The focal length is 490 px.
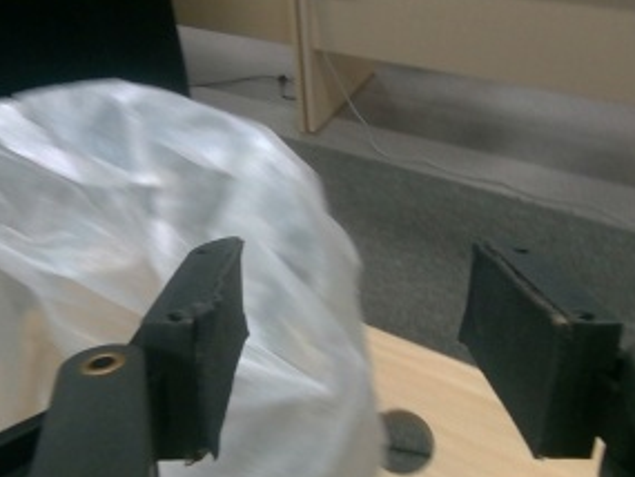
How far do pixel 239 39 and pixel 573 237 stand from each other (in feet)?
6.015

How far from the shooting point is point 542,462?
345 mm

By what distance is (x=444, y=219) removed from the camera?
57.21 inches

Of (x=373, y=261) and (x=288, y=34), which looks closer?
(x=373, y=261)

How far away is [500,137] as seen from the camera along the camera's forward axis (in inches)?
68.97

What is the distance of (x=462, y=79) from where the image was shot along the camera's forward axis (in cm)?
207.2

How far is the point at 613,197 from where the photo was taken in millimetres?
1497

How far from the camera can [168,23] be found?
1329 millimetres

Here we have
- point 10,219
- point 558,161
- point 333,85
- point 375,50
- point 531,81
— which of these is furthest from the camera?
point 333,85

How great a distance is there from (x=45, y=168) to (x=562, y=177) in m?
1.652

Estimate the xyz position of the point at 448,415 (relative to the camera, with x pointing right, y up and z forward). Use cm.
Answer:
(10.1, -13.6, 37.3)

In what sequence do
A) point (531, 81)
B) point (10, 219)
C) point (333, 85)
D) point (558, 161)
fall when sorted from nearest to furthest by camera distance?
1. point (10, 219)
2. point (531, 81)
3. point (558, 161)
4. point (333, 85)

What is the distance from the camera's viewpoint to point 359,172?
64.08 inches

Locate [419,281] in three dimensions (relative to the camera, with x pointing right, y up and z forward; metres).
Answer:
(0.270, -0.114, 1.285)

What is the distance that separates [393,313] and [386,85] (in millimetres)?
1173

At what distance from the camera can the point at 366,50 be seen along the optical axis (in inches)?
59.79

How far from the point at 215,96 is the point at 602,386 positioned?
6.941ft

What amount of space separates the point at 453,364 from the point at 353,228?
1041mm

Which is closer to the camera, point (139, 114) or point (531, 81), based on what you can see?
point (139, 114)

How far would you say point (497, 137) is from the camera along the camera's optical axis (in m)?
1.752

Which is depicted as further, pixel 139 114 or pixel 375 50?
pixel 375 50

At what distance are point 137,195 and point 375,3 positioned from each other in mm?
1379

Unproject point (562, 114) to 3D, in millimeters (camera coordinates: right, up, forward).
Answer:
(935, 472, 1850)
